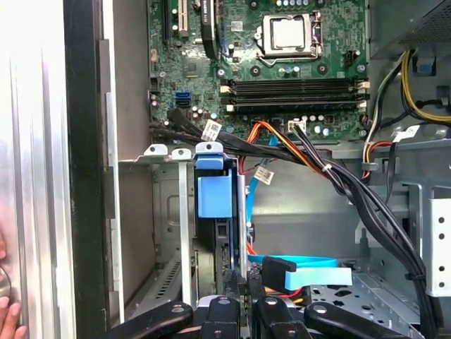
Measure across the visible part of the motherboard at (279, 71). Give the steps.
Actual size ≈ 24.6 cm
Opposite edges: (149, 71), (366, 71)
Apparent size = 366 − 149 = 217 px
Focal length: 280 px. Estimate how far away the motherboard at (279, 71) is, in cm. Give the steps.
Depth = focal length × actual size / apparent size = 280 × 24.6 / 217 = 31.7 cm
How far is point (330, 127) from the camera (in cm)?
31.4
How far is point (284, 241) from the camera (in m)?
0.34
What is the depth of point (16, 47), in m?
0.34
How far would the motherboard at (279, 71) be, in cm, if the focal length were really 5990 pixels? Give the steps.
Depth = focal length × actual size / apparent size = 5990 × 24.6 / 217 = 679.1 cm
